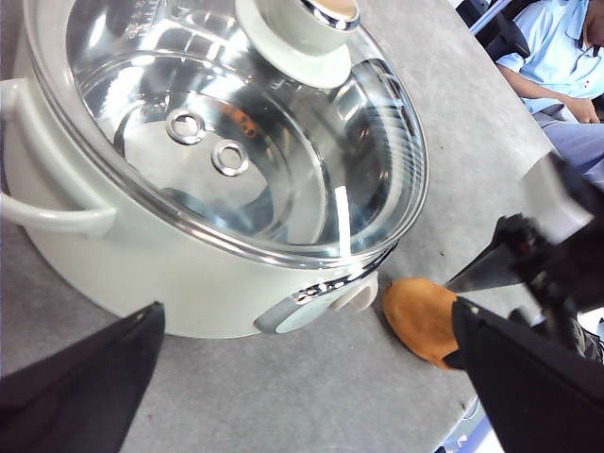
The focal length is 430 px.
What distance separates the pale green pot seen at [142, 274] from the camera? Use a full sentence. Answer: The range from the camera to the pale green pot seen at [142, 274] is 20.9 cm.
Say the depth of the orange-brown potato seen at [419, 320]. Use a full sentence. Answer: From the viewpoint of this photo, the orange-brown potato seen at [419, 320] is 36.7 cm away.
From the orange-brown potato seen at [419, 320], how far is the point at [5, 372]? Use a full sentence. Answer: Going straight from the orange-brown potato seen at [419, 320] to the point at [5, 372] covers 29.3 cm.
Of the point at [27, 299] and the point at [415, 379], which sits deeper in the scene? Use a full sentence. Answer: Looking at the point at [27, 299] and the point at [415, 379], the one further back is the point at [415, 379].
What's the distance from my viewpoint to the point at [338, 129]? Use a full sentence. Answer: The distance from the camera to the point at [338, 129] is 35.4 cm.
